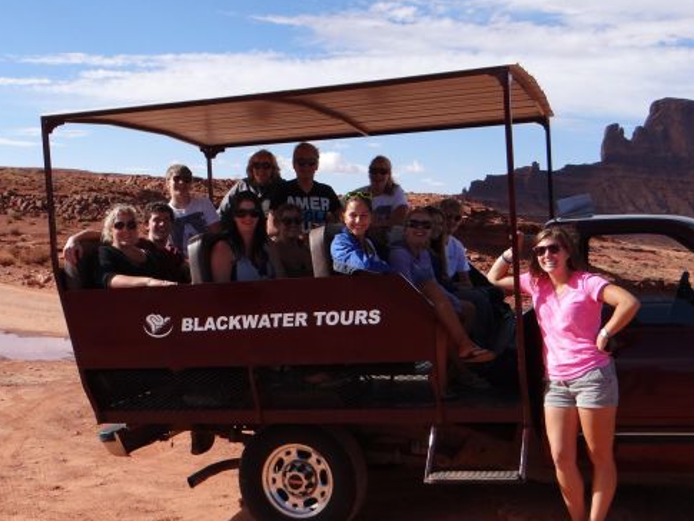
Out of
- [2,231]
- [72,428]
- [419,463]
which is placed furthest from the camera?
[2,231]

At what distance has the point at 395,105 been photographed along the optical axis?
6501 mm

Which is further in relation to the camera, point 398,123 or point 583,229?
point 398,123

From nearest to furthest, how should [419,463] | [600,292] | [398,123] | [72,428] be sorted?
[600,292] → [419,463] → [398,123] → [72,428]

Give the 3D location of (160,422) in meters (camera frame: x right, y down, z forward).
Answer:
(-1.12, 0.97, 5.87)

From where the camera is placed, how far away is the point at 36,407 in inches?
383

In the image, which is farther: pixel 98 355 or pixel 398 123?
pixel 398 123

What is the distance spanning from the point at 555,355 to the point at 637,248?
32851mm

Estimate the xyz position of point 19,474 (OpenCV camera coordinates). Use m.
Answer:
(-2.52, 1.65, 7.52)

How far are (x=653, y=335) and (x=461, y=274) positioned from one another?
5.22 feet

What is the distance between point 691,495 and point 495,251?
991 inches

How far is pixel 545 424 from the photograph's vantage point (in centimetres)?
517

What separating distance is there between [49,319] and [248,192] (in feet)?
36.4

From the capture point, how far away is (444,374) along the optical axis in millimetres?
5340

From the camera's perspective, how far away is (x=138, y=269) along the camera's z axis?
626 centimetres

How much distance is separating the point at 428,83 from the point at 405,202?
218 centimetres

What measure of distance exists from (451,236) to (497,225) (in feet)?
86.7

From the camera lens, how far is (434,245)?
6076 mm

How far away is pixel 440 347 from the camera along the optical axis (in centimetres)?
527

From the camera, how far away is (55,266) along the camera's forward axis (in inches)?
231

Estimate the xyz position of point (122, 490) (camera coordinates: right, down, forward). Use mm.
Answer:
(-1631, 1667, 7106)

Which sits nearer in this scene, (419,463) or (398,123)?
(419,463)

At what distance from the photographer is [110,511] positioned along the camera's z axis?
6.58 meters
